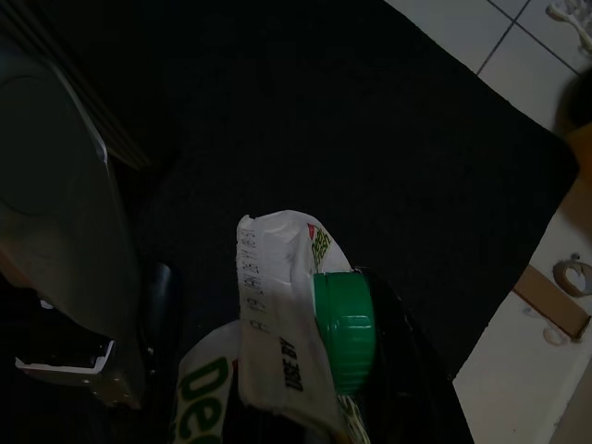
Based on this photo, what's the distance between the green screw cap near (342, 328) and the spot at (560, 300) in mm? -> 652
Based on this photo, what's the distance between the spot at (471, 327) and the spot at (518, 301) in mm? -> 91
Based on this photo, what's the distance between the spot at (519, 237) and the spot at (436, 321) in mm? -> 194
